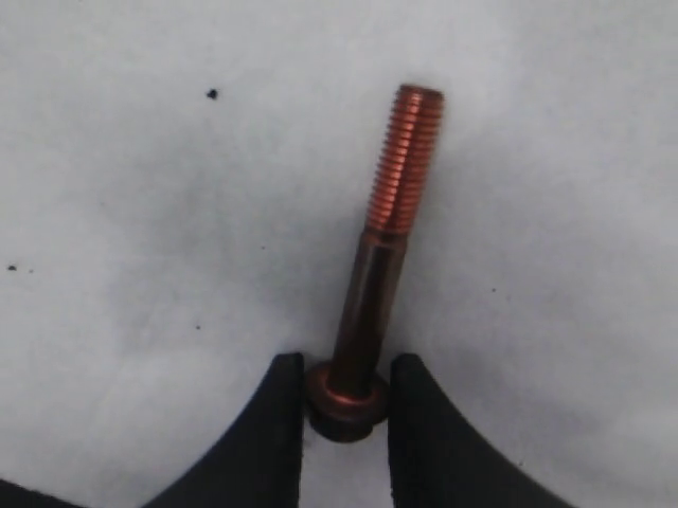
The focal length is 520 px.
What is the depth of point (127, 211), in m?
0.103
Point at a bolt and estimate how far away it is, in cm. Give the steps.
Position in the image: (384, 265)
Edge pixels: (337, 441), (404, 85)
Span in the image = √((404 - 337)² + (441 - 85)²) = 362 px
Real span ≈ 7.1 cm
Distance from the camera = focal length · real span / span in the image = 520 · 7.1 / 362 = 10.2 cm
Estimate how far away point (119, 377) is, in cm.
12.1
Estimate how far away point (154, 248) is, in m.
0.107
